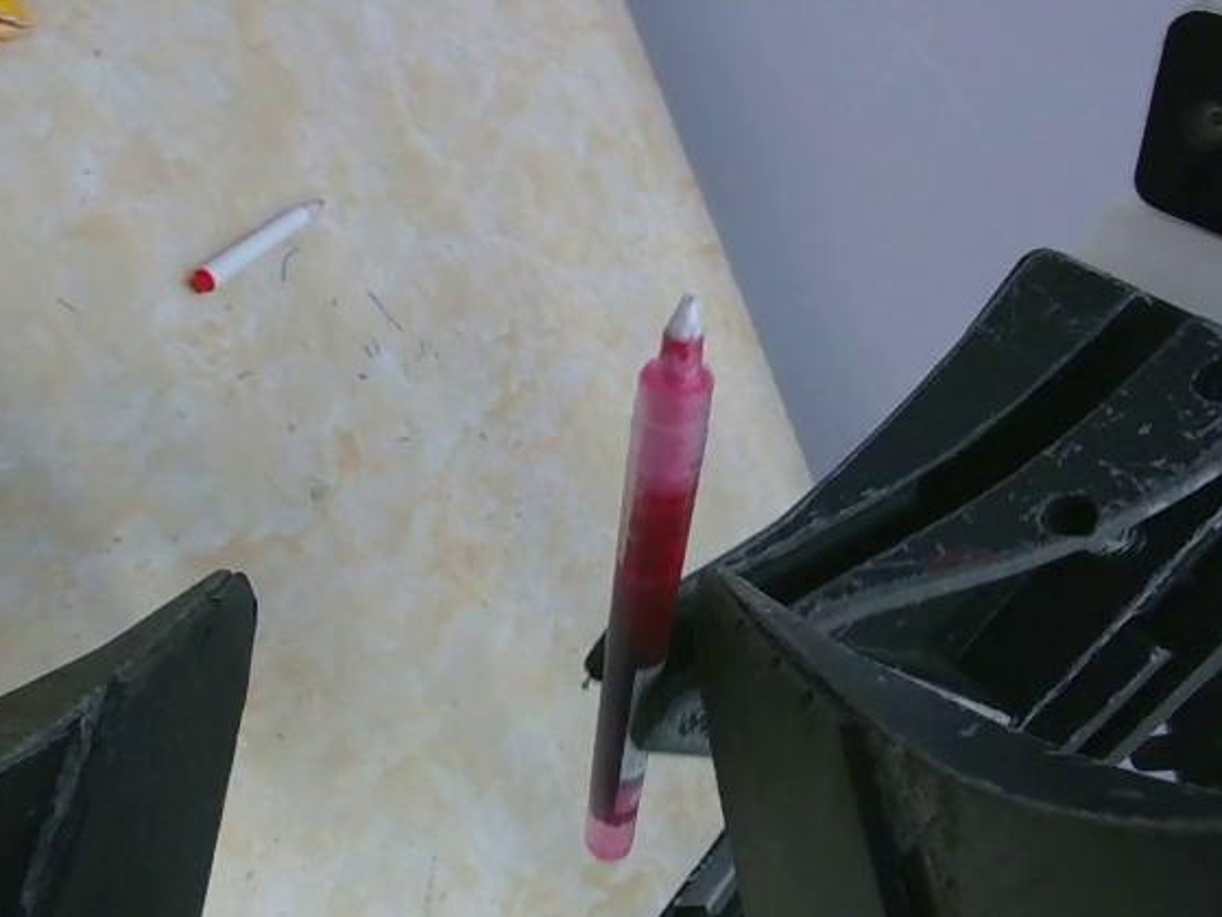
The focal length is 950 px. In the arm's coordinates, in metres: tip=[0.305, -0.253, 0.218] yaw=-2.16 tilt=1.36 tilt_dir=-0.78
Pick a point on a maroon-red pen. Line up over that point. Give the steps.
Maroon-red pen: at (677, 378)
Spot straight below the gripper: (471, 594)
Error right in the picture: about -0.009 m, ignoring height (the point only appears right of the landing spot because of the viewpoint)
Error up in the picture: about 0.016 m
Picture right, in the arm's axes = (cos(yaw), sin(yaw)) = (cos(-2.16), sin(-2.16)) = (-0.556, -0.831)
Picture up, in the arm's axes = (-sin(yaw), cos(yaw)) = (0.831, -0.556)
Move = error right * picture right + error up * picture up = -0.009 * (-0.556, -0.831) + 0.016 * (0.831, -0.556) = (0.018, -0.001) m
Goal = tip + move = (0.305, -0.253) + (0.018, -0.001) = (0.323, -0.254) m
Distance to move = sqrt(0.018^2 + (-0.001)^2) = 0.018 m
Lined up already (within 0.02 m)? 0.018 < 0.02, so yes
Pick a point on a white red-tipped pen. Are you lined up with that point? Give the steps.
White red-tipped pen: at (214, 274)
Spot straight below the gripper: (471, 594)
Error right in the picture: about 0.033 m, ignoring height (the point only appears left of the landing spot because of the viewpoint)
Error up in the picture: about 0.179 m
Picture right, in the arm's axes = (cos(yaw), sin(yaw)) = (cos(-2.16), sin(-2.16)) = (-0.556, -0.831)
Picture up, in the arm's axes = (-sin(yaw), cos(yaw)) = (0.831, -0.556)
Move = error right * picture right + error up * picture up = 0.033 * (-0.556, -0.831) + 0.179 * (0.831, -0.556) = (0.130, -0.127) m
Goal = tip + move = (0.305, -0.253) + (0.130, -0.127) = (0.435, -0.380) m
Distance to move = sqrt(0.130^2 + (-0.127)^2) = 0.182 m
Lined up (within 0.02 m)? 0.182 >= 0.02, so no
